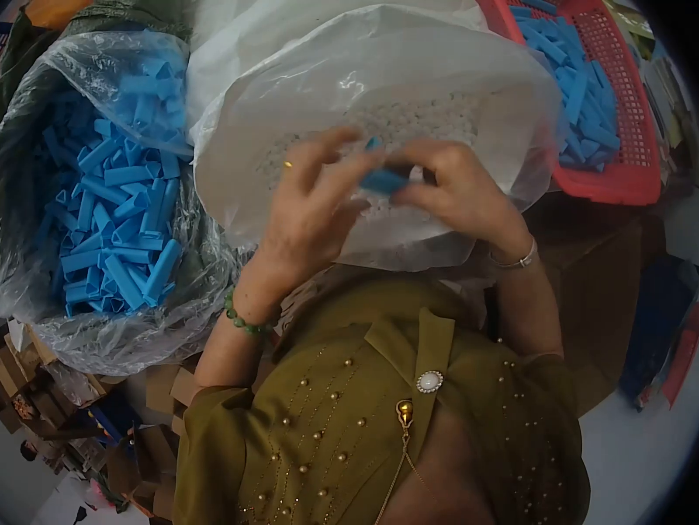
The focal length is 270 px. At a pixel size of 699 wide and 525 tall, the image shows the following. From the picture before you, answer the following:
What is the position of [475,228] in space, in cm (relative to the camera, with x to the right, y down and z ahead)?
(10.0, -2.7, 19.5)

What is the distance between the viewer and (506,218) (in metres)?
0.188

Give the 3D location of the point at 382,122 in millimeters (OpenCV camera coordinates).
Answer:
(43, -167, 291)

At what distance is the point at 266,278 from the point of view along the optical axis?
217mm

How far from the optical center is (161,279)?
0.298m

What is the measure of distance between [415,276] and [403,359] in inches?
6.96

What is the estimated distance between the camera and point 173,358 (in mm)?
394

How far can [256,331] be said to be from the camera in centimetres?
24.5

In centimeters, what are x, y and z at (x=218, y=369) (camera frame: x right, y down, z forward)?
(-14.2, 11.8, 25.4)

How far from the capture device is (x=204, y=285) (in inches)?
13.93

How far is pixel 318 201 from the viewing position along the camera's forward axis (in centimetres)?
17.8

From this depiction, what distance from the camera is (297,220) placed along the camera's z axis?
0.595 ft

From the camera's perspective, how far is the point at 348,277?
0.388 metres

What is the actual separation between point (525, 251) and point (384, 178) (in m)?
0.142

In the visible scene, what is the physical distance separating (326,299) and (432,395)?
0.698 ft
